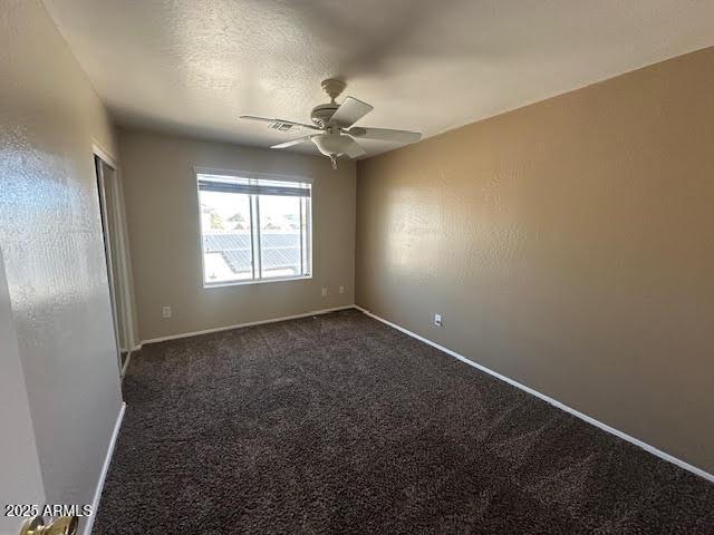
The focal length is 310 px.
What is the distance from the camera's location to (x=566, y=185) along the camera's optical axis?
229cm

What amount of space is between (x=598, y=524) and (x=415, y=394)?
130cm

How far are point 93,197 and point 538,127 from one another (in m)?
3.19

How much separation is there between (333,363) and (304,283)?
168cm

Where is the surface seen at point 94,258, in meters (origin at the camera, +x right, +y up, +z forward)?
(-1.61, 0.06, 1.91)

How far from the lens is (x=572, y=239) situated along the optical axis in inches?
90.0

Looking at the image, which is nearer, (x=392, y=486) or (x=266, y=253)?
(x=392, y=486)

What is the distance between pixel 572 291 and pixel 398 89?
6.42ft

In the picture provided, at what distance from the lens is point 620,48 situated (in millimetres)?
1685

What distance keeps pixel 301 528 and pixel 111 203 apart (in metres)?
3.15

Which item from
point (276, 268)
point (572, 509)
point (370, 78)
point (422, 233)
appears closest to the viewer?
point (572, 509)

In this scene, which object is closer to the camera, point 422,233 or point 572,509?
point 572,509

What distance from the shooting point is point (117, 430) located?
6.81ft

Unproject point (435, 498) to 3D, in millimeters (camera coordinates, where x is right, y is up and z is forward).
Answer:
(411, -1208, 1629)

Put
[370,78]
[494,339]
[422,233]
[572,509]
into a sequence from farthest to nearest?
1. [422,233]
2. [494,339]
3. [370,78]
4. [572,509]

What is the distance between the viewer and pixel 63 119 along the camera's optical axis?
60.0 inches

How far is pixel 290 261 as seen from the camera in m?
4.49

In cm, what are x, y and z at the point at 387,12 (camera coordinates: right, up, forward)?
(14, 117, 143)

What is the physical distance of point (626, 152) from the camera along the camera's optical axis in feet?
6.48

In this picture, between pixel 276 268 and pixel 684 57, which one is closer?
pixel 684 57

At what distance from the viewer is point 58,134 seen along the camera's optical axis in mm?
1448

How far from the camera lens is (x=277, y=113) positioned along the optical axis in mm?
2719

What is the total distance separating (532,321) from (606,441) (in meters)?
0.90
